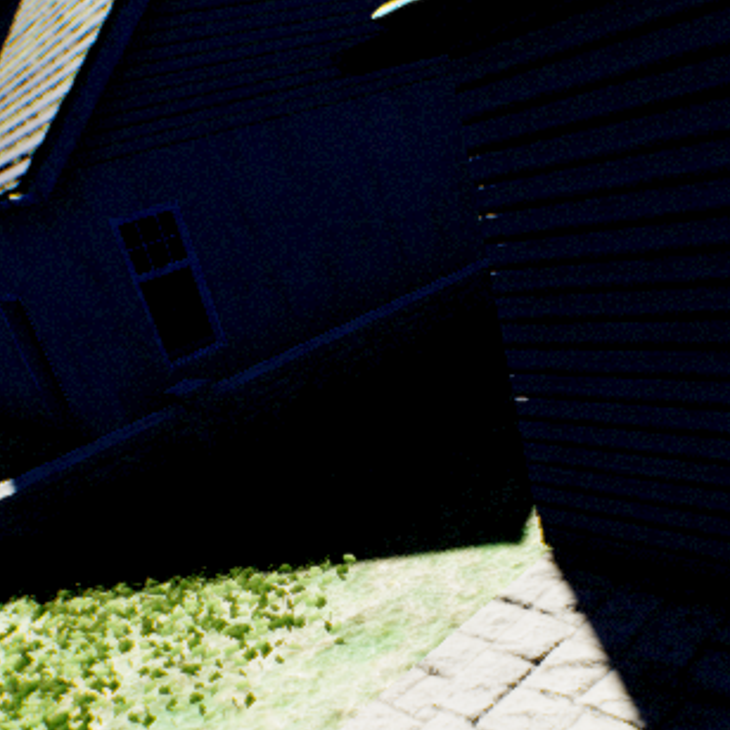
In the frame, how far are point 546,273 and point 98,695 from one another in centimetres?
406

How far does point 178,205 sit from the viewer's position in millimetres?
11022

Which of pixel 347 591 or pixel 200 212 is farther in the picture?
pixel 200 212

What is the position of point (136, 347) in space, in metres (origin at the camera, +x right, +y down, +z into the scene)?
(-3.09, -0.14, 10.58)

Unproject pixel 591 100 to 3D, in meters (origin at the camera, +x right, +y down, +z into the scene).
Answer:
(1.13, -1.25, 4.09)

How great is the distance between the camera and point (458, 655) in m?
4.43

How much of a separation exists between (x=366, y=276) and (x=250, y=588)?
26.3 feet

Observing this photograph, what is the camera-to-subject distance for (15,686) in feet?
17.6

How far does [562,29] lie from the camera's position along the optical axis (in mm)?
4094

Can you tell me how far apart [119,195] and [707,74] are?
8.32 meters

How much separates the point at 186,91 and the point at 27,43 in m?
4.15

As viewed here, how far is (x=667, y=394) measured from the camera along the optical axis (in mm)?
4275

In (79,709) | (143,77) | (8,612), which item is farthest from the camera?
(143,77)

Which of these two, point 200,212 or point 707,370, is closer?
point 707,370

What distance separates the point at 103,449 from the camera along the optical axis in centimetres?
813

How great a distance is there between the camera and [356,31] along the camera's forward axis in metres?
13.0

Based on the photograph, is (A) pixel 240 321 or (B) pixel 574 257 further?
(A) pixel 240 321

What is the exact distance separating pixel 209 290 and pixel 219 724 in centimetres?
773

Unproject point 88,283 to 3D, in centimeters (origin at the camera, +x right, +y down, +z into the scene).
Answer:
(-353, -94, 1019)

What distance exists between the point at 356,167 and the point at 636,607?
9899 millimetres

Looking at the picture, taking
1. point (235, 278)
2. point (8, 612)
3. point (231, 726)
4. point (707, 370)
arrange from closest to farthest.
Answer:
point (707, 370)
point (231, 726)
point (8, 612)
point (235, 278)

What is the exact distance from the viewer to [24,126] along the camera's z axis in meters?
10.5

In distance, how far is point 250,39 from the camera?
11775 mm
